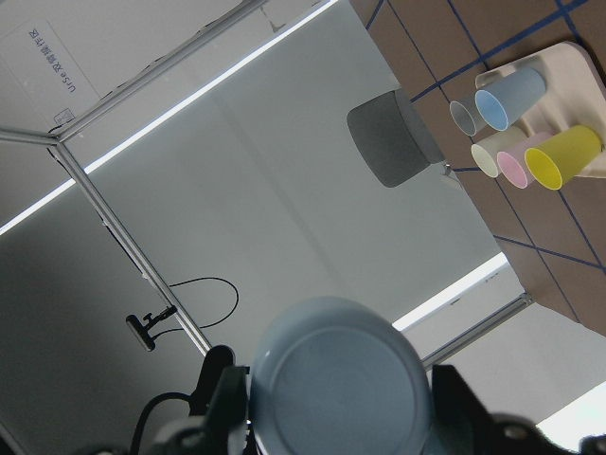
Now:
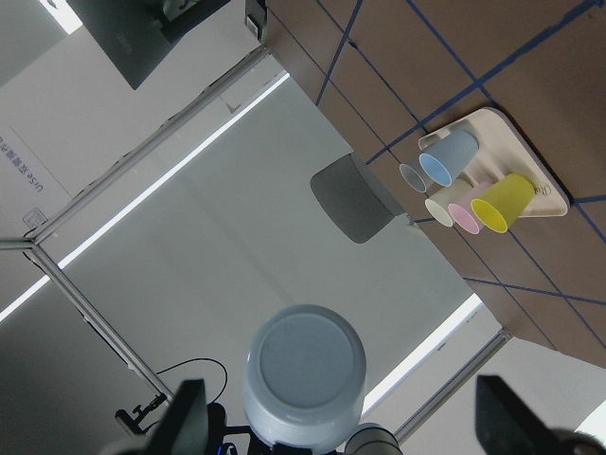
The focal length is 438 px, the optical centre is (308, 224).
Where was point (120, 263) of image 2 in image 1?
[146, 175]
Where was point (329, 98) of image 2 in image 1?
[383, 21]
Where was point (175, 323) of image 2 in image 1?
[194, 242]
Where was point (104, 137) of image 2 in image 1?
[140, 43]
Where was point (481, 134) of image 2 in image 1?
[552, 74]
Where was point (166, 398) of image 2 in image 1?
[176, 310]
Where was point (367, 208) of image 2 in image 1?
[403, 151]
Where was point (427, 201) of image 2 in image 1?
[474, 146]
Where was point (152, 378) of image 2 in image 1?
[165, 290]
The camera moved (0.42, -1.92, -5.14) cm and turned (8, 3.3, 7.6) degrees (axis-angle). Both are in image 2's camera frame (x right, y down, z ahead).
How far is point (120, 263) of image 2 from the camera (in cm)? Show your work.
Same point in image 1: (146, 175)
Lens distortion: small
Corrected for the turn = (146, 175) rotated by (-8, -3.3, -7.6) degrees = (116, 260)
Shift in x = 116 - 120 = -4 px, too small to triangulate
Estimated depth ≈ 219.8 cm
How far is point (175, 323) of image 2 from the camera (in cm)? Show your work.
Same point in image 1: (194, 242)
Lens distortion: small
Corrected for the turn = (194, 242) rotated by (-8, -3.3, -7.6) degrees = (172, 322)
Shift in x = 172 - 175 = -3 px, too small to triangulate
Estimated depth ≈ 221.6 cm
